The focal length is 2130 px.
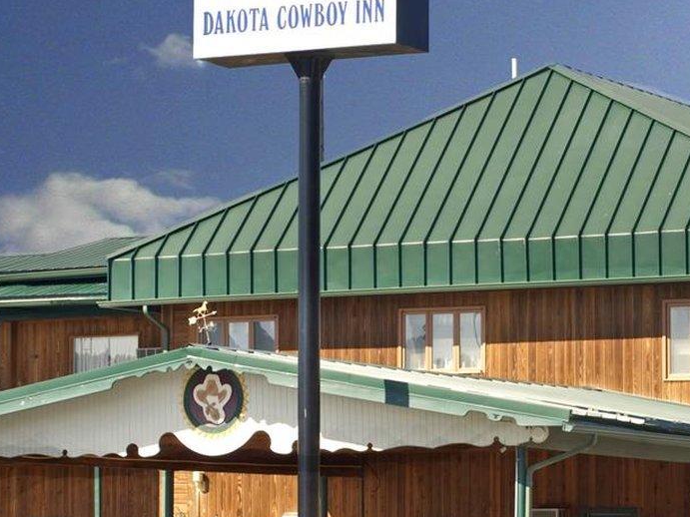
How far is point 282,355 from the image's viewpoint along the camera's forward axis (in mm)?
30305

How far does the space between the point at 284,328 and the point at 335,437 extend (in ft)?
38.4

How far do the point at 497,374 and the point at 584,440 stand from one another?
37.3ft

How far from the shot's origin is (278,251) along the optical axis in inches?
1579

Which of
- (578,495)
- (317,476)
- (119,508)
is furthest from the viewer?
(119,508)

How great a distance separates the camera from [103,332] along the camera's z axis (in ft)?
148

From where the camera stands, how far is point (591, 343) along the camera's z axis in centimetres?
3741

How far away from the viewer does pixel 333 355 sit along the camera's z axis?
131 ft

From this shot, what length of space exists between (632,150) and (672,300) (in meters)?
3.39

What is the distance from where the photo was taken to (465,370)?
127 ft

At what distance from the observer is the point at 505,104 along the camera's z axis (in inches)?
1629

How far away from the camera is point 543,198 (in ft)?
126

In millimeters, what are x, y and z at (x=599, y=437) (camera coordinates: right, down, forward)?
(3235, 2283, 26980)

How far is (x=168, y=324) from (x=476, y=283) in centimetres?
722

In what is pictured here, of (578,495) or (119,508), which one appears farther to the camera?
(119,508)

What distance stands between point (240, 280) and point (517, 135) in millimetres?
5940

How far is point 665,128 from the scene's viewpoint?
3875cm

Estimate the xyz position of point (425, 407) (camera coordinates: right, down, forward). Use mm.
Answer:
(1038, 1920, 27422)

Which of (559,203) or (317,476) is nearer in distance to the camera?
(317,476)

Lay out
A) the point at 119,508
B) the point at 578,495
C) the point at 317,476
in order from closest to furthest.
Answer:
the point at 317,476 → the point at 578,495 → the point at 119,508

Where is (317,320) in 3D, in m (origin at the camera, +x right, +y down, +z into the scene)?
(-0.37, 0.84, 28.67)

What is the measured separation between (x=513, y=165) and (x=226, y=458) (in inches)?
314
